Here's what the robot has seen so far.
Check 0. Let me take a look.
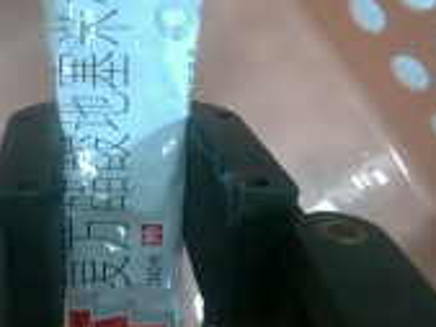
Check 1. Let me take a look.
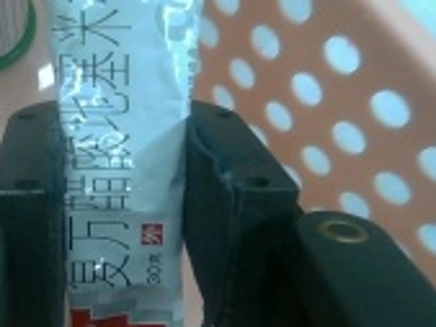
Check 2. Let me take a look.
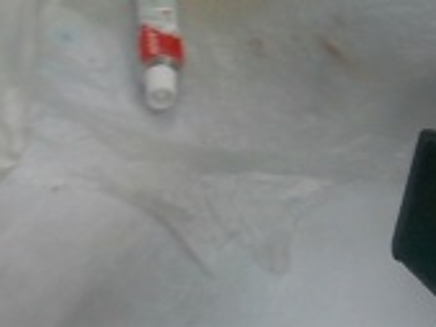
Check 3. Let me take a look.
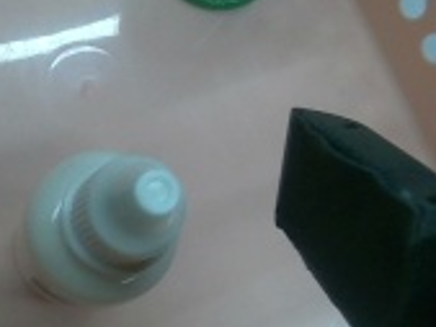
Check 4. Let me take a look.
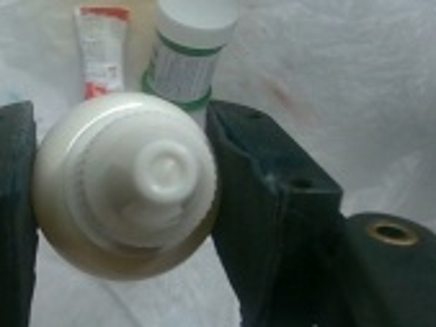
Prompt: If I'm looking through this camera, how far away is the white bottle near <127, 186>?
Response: Approx. 8.4 cm

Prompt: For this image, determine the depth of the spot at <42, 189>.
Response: Approx. 9.2 cm

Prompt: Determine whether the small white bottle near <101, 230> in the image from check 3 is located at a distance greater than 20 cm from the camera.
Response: Nope

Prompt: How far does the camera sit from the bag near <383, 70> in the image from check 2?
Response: Approx. 33.7 cm

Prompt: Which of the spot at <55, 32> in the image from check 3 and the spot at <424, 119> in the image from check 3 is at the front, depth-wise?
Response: The spot at <55, 32> in the image from check 3

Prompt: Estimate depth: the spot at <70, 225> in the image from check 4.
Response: Approx. 9.1 cm

